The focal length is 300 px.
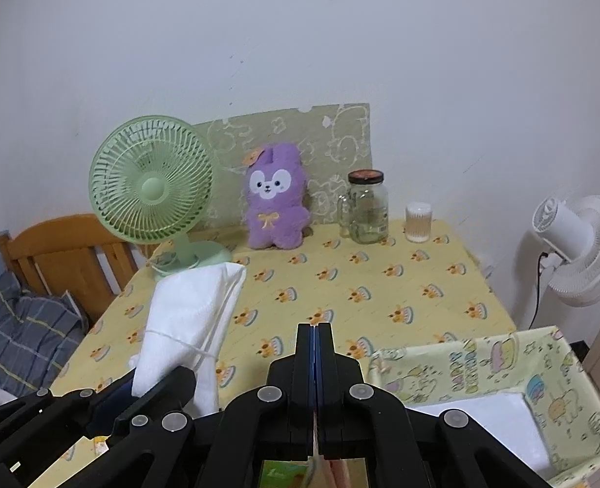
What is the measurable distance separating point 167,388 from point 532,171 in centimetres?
85.2

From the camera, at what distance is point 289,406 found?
0.075 meters

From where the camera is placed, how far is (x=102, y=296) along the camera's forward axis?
2.860 ft

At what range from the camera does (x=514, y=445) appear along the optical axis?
186mm

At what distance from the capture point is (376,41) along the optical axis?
1.703 ft

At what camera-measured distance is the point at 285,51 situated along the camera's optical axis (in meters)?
0.549

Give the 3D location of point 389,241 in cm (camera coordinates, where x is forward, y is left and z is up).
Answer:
(60.8, -18.5, 0.6)

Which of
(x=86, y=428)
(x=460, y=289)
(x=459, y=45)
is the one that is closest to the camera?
(x=86, y=428)

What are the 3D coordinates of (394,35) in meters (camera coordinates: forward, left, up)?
(0.508, -0.194, 0.446)

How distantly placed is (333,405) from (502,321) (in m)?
0.404

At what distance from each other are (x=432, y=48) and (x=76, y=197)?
1.032 meters

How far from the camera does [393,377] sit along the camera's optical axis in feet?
0.779

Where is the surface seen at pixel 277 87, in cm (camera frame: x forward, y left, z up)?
(58.9, 5.1, 33.8)

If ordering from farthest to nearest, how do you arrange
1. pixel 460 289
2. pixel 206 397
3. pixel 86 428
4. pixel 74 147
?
pixel 74 147 > pixel 460 289 > pixel 206 397 > pixel 86 428

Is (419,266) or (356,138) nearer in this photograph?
(419,266)

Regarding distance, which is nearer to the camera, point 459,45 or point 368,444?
point 368,444

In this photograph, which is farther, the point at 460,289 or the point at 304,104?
the point at 304,104

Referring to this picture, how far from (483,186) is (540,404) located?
573mm

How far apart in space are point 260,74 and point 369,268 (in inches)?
18.33

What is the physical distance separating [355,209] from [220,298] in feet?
1.528

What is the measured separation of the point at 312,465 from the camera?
0.756ft

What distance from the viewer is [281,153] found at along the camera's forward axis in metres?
0.621

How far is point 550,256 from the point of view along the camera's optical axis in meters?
0.533
